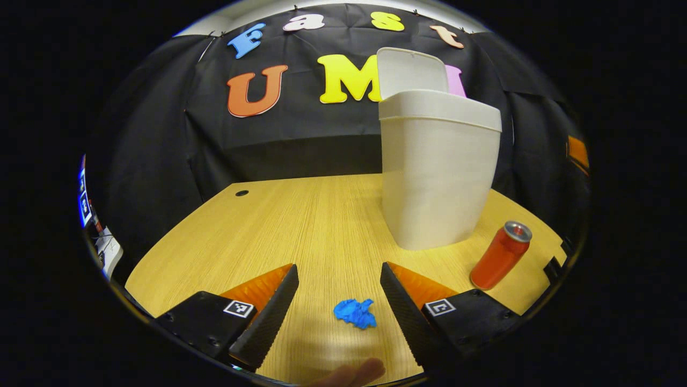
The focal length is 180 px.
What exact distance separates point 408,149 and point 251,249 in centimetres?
31.7

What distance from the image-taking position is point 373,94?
54.3 centimetres

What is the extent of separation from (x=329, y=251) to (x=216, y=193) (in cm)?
70.5

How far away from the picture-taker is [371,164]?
64.6 cm

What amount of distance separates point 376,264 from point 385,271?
122 millimetres

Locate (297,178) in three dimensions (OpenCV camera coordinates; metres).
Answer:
(-0.175, -0.091, 0.657)

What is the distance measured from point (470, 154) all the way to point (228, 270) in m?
0.42

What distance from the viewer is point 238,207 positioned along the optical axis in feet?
1.43

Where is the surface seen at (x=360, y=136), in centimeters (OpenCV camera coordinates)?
(6.8, -25.9, 59.6)

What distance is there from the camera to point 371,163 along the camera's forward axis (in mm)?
642

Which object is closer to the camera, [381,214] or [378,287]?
[378,287]

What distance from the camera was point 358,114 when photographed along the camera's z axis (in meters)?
0.57

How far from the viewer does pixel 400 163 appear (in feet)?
0.72

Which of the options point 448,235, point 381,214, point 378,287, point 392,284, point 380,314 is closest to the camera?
point 392,284

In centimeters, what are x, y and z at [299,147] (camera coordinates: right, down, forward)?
(-16.1, -22.1, 60.7)

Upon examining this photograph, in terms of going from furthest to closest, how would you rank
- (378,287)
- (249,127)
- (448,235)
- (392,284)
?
1. (249,127)
2. (448,235)
3. (378,287)
4. (392,284)

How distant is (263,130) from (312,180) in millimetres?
305

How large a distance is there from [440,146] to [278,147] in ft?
1.91

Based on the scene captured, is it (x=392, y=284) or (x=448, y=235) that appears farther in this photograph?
(x=448, y=235)

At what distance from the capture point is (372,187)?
20.97 inches

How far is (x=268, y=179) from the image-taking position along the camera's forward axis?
0.66m

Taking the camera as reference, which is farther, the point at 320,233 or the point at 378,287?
the point at 320,233

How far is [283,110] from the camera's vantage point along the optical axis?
55.2 cm
